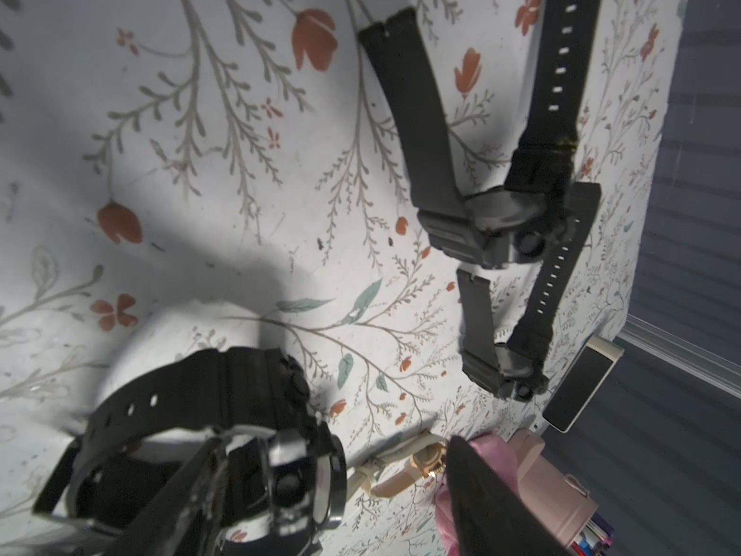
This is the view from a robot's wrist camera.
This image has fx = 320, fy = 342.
### In gripper-forward terms, how far away is the pink fluffy cloth located at x=491, y=446 from the tips, in cm?
around 18.5 cm

### What direction, left or right, puts the gripper in line with the pink fluffy cloth located at x=491, y=446?
right

